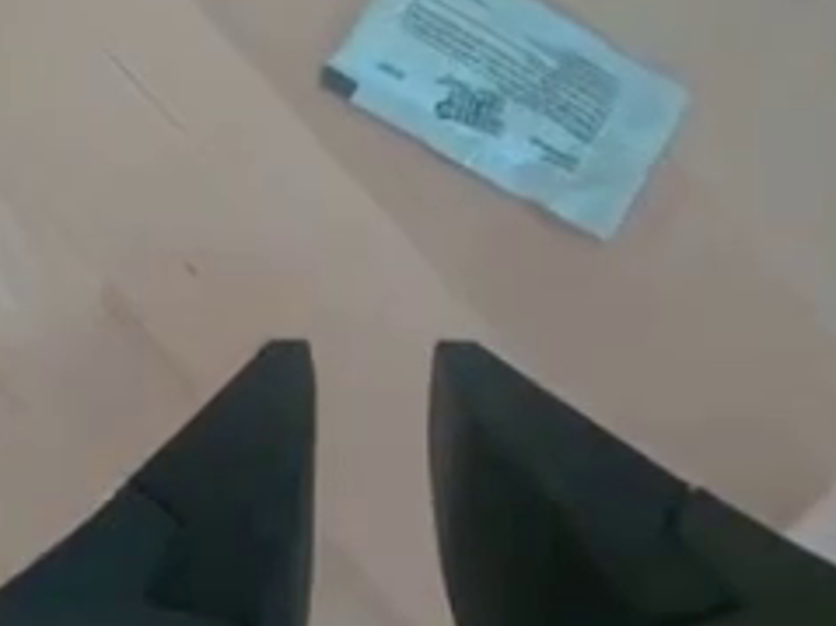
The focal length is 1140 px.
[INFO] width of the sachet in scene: 35 millimetres
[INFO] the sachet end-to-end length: 60 millimetres
